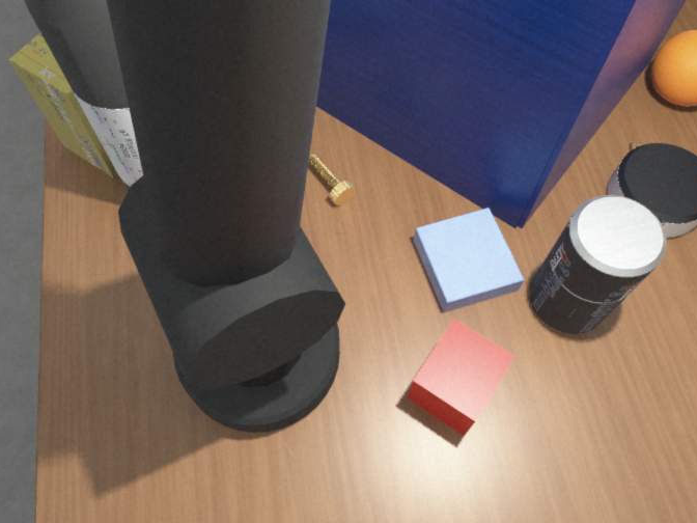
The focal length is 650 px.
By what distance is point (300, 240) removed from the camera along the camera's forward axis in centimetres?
37.6

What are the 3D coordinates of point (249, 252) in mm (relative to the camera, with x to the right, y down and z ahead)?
(-49, -4, 317)

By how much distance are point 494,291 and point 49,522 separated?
403 mm

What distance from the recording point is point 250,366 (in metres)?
0.40

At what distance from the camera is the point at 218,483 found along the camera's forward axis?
0.50 meters

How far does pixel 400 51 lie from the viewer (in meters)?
0.53

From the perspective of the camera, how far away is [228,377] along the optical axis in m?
0.39

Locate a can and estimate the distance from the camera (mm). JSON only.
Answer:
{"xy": [596, 263], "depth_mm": 457}

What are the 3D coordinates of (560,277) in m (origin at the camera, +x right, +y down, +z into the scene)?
(0.160, 0.012, 0.500)

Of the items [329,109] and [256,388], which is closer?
[256,388]

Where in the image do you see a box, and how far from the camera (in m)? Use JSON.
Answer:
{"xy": [467, 259], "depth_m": 0.567}

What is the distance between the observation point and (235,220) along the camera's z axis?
0.29 metres

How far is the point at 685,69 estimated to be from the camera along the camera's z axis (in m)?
0.62

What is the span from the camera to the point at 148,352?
0.55m

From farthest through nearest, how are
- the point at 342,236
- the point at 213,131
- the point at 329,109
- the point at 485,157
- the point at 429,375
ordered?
the point at 329,109
the point at 342,236
the point at 485,157
the point at 429,375
the point at 213,131

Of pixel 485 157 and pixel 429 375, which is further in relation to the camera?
pixel 485 157

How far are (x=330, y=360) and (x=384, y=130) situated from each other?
9.35 inches

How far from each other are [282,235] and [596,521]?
13.65 inches

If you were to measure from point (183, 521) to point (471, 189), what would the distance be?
0.38m

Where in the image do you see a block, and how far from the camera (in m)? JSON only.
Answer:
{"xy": [459, 377], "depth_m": 0.491}
